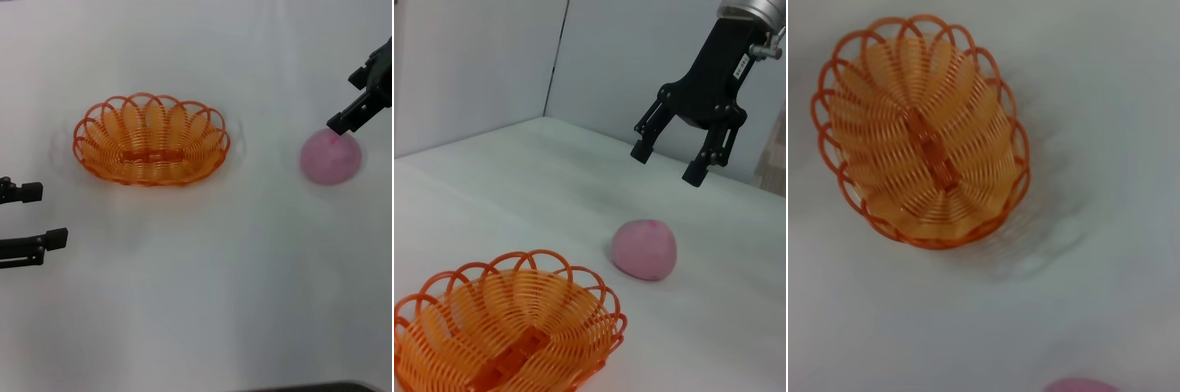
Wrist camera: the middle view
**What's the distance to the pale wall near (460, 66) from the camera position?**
Around 25.6 inches.

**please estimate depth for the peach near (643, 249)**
Around 18.3 inches.

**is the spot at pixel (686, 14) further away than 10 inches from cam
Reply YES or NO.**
YES.

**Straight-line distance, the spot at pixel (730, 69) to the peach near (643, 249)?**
Around 7.0 inches.

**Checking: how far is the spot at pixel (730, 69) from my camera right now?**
Around 17.3 inches.

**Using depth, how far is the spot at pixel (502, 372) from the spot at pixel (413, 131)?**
Around 15.5 inches.

